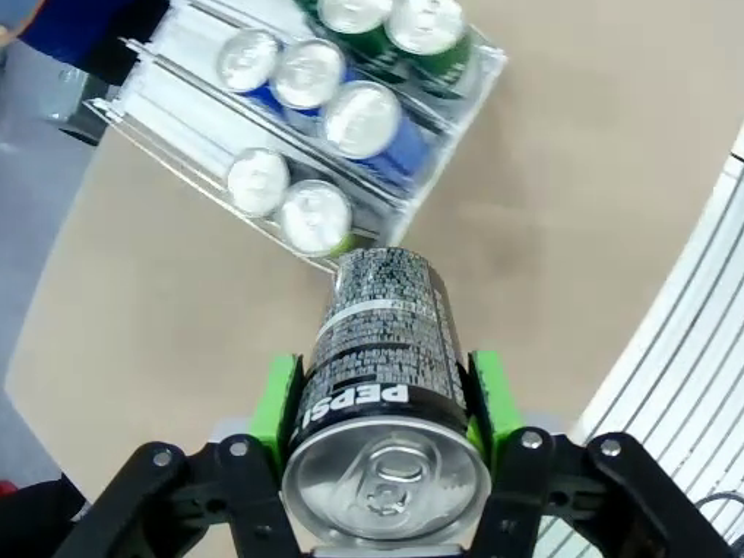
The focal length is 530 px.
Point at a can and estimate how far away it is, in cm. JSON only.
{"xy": [367, 129], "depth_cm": 32.9}
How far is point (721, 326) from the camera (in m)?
0.49
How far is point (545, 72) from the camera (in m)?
0.45
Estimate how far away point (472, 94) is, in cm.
42.8
